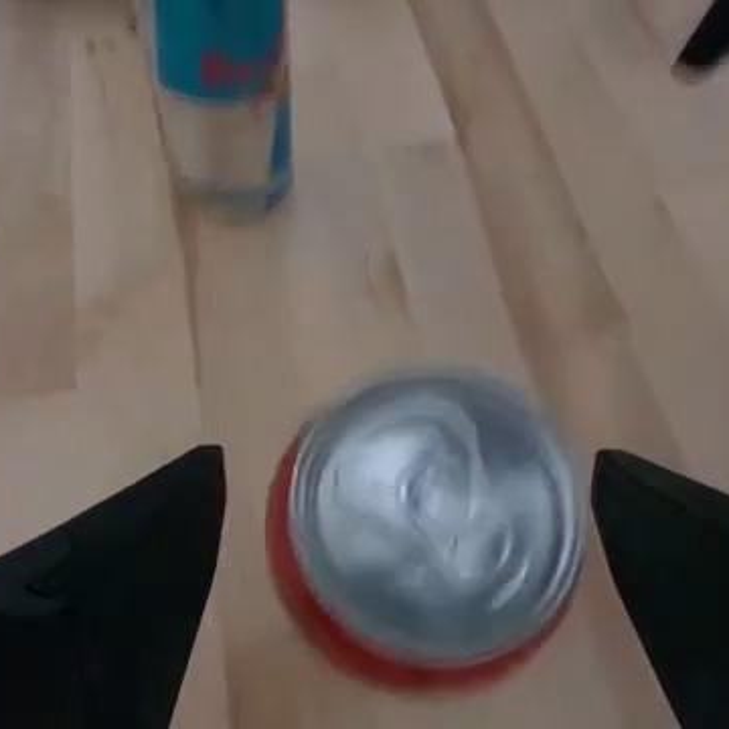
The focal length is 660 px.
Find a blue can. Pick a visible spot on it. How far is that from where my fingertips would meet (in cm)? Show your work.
Where the fingertips would meet: pixel (427, 484), depth ≈ 11.0 cm
Blue can: pixel (221, 37), depth ≈ 21.7 cm
Forward = object depth - fingertip depth = 21.7 - 11.0 = 10.7 cm
Right of the fingertips ≈ -5.8 cm
Down from the fingertips ≈ -13.0 cm
Distance = √(forward² + right² + down²) = √(10.7² + (-5.8)² + (-13.0)²) = 17.8 cm
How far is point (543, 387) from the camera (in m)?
0.272
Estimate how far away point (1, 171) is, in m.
0.300
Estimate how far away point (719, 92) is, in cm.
36.3
